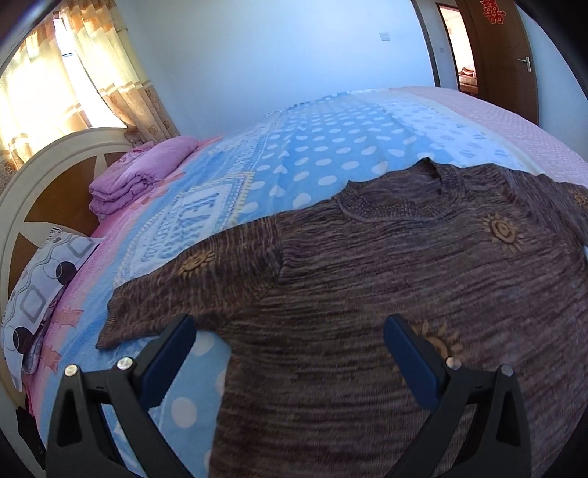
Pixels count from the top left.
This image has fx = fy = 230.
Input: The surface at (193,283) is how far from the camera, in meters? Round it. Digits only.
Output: 0.25
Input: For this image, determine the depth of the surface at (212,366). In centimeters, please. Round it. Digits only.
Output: 17
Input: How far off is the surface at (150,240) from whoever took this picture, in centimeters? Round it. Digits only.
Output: 41
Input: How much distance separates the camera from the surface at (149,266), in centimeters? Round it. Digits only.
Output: 33
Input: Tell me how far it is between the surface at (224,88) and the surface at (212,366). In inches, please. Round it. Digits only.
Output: 89
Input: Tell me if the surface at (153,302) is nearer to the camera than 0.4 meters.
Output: Yes
